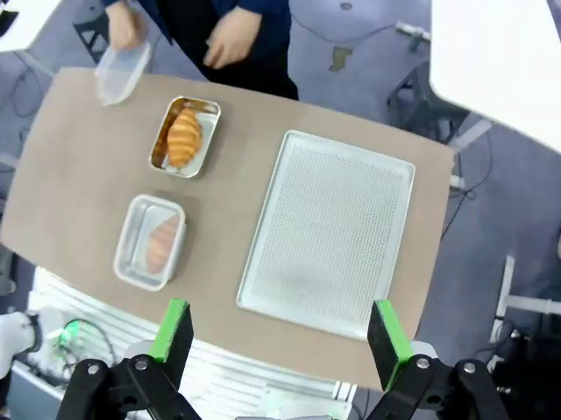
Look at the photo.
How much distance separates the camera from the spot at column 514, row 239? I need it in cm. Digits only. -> 152.1
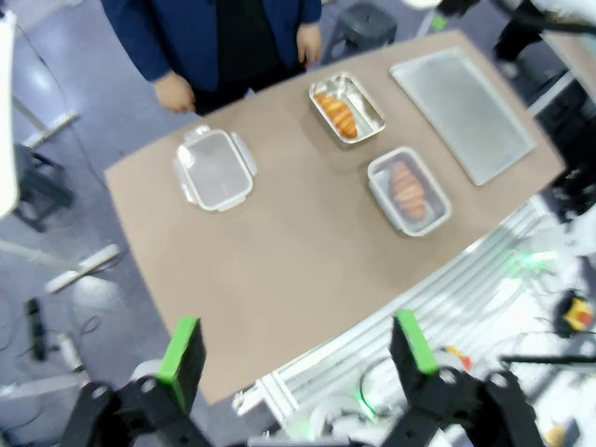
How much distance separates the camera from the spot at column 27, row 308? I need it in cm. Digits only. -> 142.7
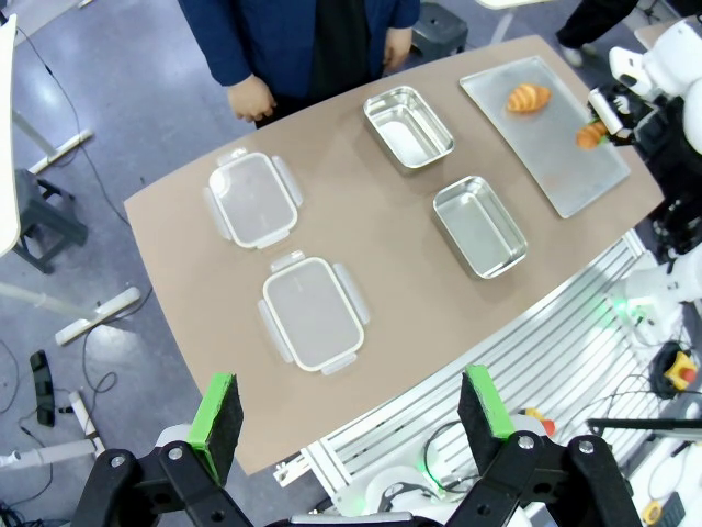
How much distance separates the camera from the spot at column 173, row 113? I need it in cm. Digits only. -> 181.9
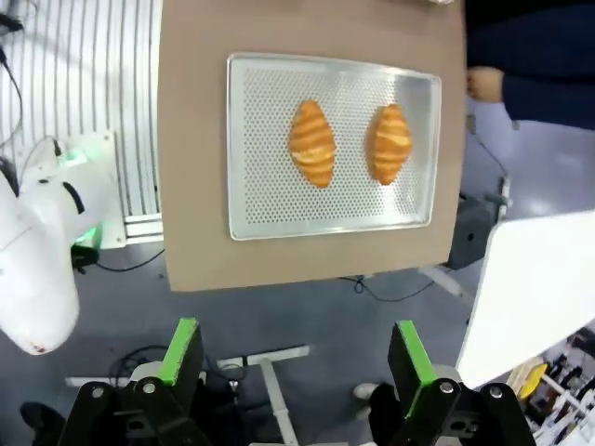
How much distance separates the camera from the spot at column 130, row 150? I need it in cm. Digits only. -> 60.2
